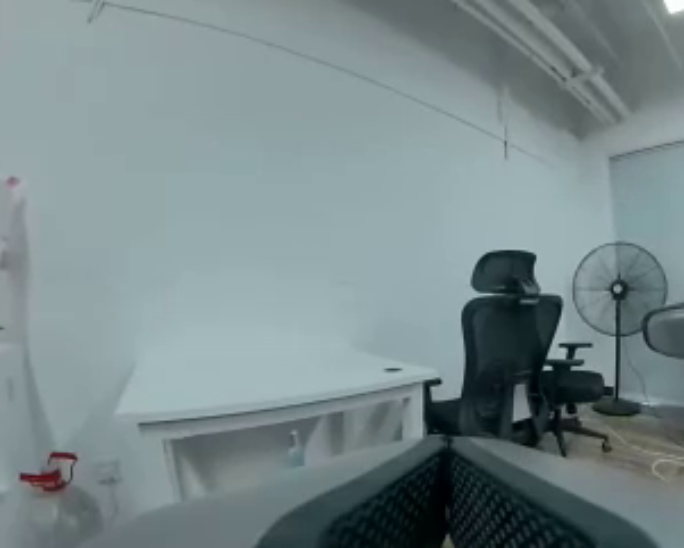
Query: hey which is further back, pixel x=423, y=153 or pixel x=319, y=449
A: pixel x=423, y=153
B: pixel x=319, y=449
Result: A: pixel x=423, y=153
Query: From this vantage point, how far off is pixel x=212, y=294?
A: 0.1 meters
B: 0.6 meters
C: 1.3 meters
D: 0.3 meters
Result: C: 1.3 meters
Query: Find the depth of pixel x=616, y=346.
A: 4.1 meters
B: 7.8 meters
C: 2.1 meters
Result: C: 2.1 meters
Query: Of the two, pixel x=466, y=328 and pixel x=571, y=437, which one is farther back?
A: pixel x=571, y=437
B: pixel x=466, y=328
Result: A: pixel x=571, y=437
Query: Quick one: depth of pixel x=682, y=267?
A: 1.8 meters
B: 6.8 meters
C: 4.4 meters
D: 2.8 meters
Result: A: 1.8 meters
Query: If I drew a straight line from pixel x=423, y=153 to pixel x=616, y=346, how long would it be?
A: 3.9 meters
B: 2.2 meters
C: 7.0 meters
D: 1.2 meters
Result: B: 2.2 meters
